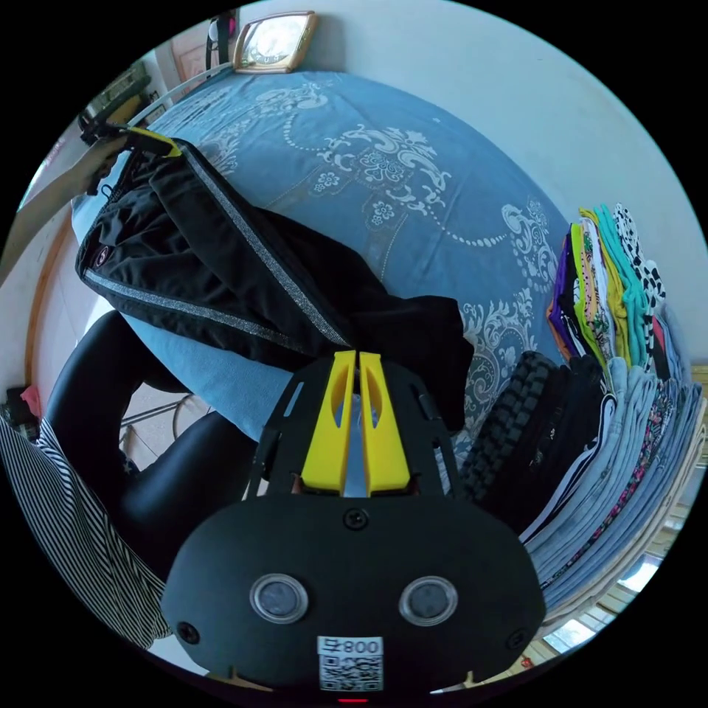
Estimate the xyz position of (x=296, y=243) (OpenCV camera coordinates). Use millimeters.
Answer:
(-112, -215, 339)

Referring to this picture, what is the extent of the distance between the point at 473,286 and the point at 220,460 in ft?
2.085

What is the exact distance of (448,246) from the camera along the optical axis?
405mm

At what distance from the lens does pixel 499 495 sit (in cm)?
29.9

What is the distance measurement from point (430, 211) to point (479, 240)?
5.69 inches

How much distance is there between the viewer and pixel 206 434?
1.063ft

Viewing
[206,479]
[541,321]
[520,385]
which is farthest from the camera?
[541,321]

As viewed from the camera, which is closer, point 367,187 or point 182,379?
point 182,379

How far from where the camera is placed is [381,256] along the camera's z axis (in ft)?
1.246

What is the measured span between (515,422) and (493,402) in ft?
0.285

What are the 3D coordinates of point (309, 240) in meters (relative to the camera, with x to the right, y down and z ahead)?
(-0.091, -0.225, 0.348)

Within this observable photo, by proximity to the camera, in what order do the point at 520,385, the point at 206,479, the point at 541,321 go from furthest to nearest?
1. the point at 541,321
2. the point at 520,385
3. the point at 206,479

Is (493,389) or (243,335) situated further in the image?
(493,389)

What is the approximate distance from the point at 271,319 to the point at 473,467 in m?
0.485

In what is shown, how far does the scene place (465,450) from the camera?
1.331 ft

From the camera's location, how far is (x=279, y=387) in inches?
13.15

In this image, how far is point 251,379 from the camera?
0.324m

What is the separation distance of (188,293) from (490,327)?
0.644 meters

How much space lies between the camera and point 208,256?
0.293m

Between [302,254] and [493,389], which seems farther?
[493,389]

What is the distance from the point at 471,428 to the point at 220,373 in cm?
51.8

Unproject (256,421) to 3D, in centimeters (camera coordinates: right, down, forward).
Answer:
(-17.5, 10.4, 32.5)

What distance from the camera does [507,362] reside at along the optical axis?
1.398ft
